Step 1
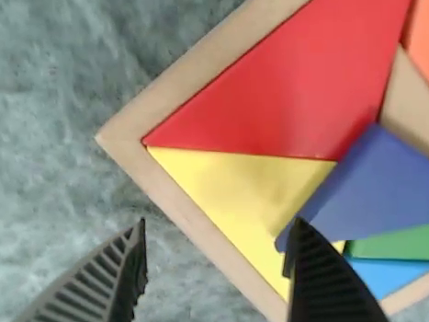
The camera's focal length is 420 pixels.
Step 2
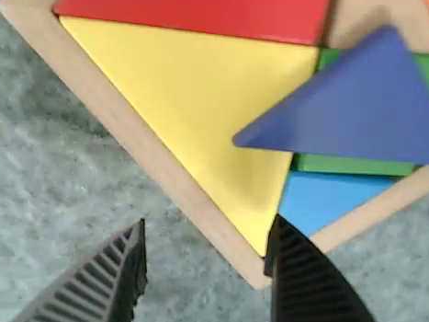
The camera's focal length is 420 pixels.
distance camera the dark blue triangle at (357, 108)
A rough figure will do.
11 cm

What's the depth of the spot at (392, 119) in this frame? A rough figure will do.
11 cm

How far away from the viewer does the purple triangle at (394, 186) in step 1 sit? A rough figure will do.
12 cm

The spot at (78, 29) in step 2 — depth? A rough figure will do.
10 cm

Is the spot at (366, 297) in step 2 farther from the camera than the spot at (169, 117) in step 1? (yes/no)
yes

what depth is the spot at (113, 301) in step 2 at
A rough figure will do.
9 cm

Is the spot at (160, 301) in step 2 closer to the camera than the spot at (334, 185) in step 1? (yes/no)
no

